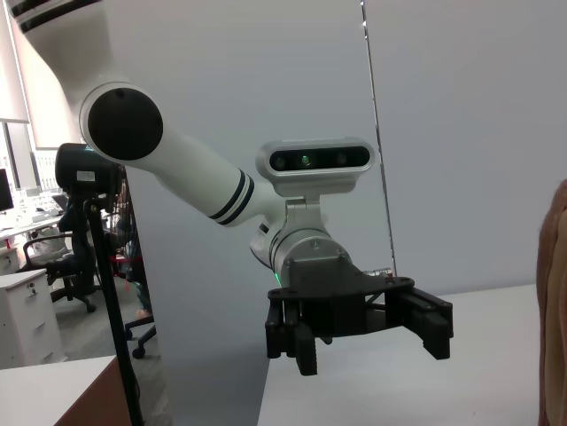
1. What distance separates the point at (139, 193) from the camera?
841 millimetres.
2. From the viewpoint of this shot, is the point at (476, 58) under 2000 millimetres away? Reply YES or NO.
YES
3. At what distance from the camera does the point at (434, 59) appear?
784 millimetres, roughly.
